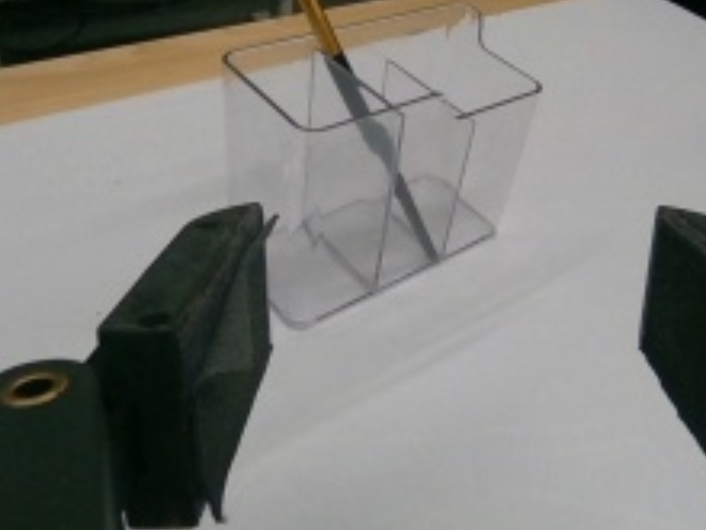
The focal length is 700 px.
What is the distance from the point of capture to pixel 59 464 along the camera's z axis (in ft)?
0.199

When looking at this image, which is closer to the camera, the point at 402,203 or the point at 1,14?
the point at 402,203

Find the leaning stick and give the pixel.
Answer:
(354,107)

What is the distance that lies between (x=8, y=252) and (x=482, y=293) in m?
0.216

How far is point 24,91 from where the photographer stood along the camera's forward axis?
1.466ft

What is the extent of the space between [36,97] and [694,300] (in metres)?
0.445

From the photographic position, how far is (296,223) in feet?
0.852

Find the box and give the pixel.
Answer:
(386,168)

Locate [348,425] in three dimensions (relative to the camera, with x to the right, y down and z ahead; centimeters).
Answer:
(-0.1, 6.0, 26.8)

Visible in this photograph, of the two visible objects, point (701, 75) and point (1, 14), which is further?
point (1, 14)

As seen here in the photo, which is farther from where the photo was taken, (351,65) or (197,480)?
(351,65)

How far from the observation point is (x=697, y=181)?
1.357 ft

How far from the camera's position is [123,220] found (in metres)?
0.341

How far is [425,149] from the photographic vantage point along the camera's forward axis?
272mm

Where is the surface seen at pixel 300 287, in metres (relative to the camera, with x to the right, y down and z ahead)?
(-0.021, 0.009, 0.287)

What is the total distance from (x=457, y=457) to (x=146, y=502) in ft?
0.654

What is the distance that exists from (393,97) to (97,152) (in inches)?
6.59

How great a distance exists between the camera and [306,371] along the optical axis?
0.936ft

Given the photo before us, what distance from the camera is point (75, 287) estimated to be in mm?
306
